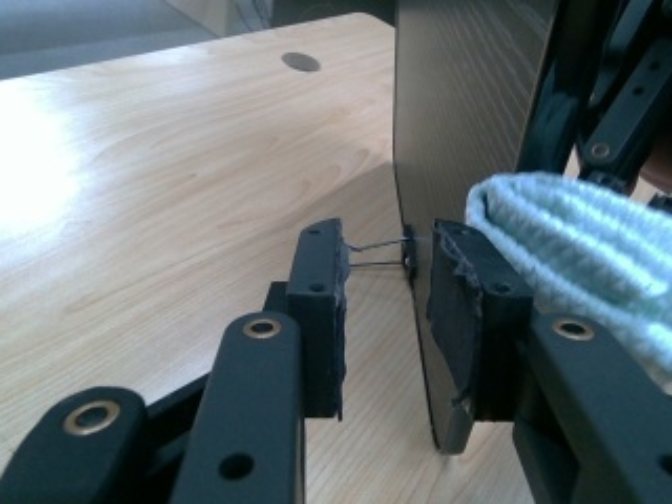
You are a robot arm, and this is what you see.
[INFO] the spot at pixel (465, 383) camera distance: 8.5 cm.
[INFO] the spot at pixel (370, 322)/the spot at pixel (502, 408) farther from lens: The spot at pixel (370, 322).
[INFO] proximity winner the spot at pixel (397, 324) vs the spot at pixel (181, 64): The spot at pixel (397, 324).
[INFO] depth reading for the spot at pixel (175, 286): 29.7 cm.
